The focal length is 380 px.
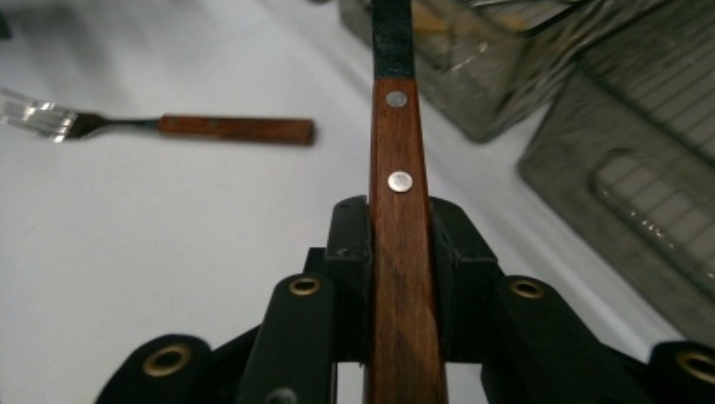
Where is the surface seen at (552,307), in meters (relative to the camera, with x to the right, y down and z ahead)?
(0.032, 0.017, 0.063)

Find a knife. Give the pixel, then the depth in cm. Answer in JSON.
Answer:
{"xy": [400, 242], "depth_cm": 8.4}

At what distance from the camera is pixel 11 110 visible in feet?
0.848

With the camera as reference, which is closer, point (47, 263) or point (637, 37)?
point (637, 37)

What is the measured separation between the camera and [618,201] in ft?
0.510

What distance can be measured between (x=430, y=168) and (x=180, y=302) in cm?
14.8

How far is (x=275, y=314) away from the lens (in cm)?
6.2

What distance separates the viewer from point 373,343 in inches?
2.88

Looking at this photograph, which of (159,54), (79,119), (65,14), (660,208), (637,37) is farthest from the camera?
(65,14)

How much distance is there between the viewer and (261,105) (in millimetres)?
245

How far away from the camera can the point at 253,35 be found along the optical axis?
0.915 feet

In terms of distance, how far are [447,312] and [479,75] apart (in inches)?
5.66

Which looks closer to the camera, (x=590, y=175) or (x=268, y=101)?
(x=590, y=175)

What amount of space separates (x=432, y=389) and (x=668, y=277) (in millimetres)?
143

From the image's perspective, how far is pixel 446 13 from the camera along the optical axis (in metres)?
0.175

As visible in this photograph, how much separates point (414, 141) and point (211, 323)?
13.9 cm

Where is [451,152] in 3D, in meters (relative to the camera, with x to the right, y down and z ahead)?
(0.054, -0.028, 0.216)

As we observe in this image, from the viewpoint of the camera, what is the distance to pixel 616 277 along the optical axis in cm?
17.8
